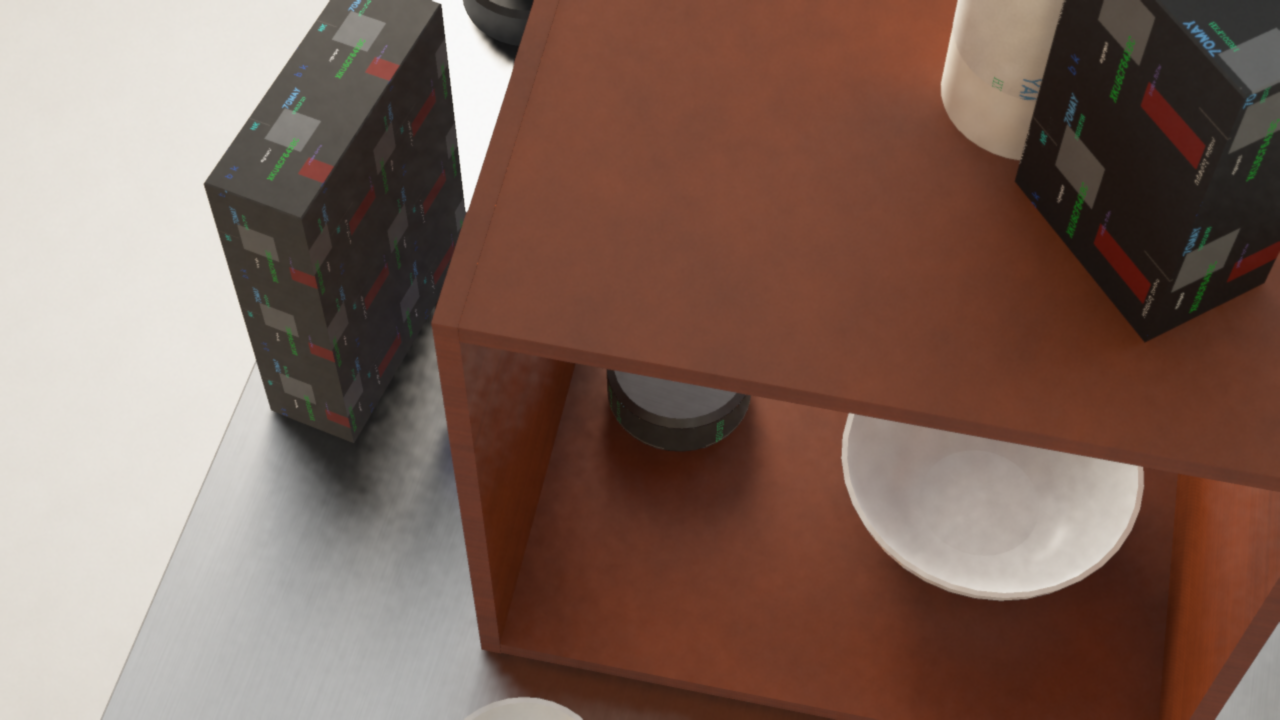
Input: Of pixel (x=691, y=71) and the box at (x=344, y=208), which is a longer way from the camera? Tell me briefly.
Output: the box at (x=344, y=208)
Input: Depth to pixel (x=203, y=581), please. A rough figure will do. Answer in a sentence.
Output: The camera is 1128 millimetres from pixel (x=203, y=581).
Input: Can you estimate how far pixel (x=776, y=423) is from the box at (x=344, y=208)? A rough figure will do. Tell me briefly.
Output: 294 millimetres or so.
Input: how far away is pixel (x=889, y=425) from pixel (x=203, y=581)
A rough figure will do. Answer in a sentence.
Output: It's about 400 millimetres.
